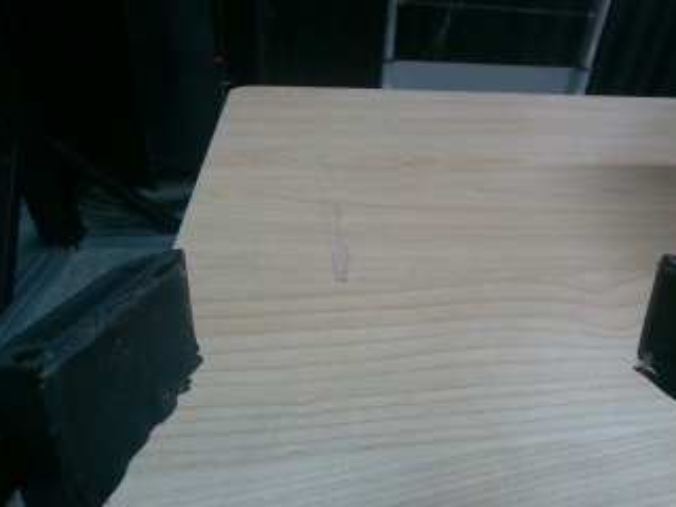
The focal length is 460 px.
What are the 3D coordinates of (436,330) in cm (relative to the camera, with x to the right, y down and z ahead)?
(4.6, 3.6, 20.9)

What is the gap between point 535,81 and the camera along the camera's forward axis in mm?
1207

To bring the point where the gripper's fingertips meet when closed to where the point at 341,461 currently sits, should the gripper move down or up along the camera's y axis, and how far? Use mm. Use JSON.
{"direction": "down", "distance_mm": 64}

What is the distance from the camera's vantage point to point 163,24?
1.136 metres

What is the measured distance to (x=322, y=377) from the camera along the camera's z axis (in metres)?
0.187

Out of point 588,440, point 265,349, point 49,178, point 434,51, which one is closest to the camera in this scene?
point 588,440

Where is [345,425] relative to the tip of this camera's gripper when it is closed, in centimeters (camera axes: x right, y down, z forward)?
(-1.6, 5.6, 5.6)

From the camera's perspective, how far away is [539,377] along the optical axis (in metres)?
0.185

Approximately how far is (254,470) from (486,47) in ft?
4.628

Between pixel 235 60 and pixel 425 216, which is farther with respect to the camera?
pixel 235 60

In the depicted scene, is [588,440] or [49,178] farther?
[49,178]

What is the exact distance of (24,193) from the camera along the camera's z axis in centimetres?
103.5

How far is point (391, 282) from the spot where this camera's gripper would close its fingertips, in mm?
129

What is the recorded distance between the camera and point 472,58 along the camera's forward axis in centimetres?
130.9

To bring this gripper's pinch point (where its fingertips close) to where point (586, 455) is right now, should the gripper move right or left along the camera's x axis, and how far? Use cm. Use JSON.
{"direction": "right", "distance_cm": 6.9}

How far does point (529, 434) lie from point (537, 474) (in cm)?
1.6

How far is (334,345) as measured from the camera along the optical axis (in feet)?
0.662

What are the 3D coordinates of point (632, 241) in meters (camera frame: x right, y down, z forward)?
(0.184, -0.007, 0.271)

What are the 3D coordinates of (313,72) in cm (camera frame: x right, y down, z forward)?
(-6.8, -52.5, 133.2)

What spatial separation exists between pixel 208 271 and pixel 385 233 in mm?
104

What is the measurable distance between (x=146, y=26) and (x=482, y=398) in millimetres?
1250

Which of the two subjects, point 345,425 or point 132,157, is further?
point 132,157

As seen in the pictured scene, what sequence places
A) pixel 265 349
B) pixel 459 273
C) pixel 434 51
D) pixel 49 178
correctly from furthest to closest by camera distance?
pixel 434 51 > pixel 49 178 > pixel 459 273 > pixel 265 349

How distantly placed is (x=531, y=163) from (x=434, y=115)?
0.126m

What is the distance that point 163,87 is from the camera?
1218 millimetres

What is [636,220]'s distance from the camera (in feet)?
0.955

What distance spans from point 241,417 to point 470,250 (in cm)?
15.9
